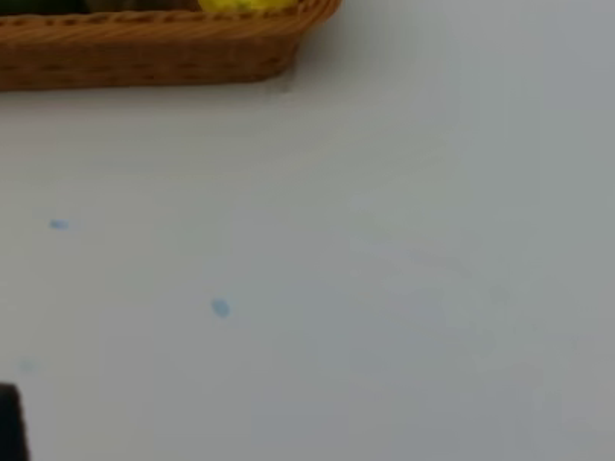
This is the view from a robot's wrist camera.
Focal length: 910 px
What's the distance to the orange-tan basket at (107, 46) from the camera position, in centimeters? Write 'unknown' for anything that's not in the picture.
Roughly 44.5 centimetres.

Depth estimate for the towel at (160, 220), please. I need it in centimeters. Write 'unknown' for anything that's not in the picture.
unknown

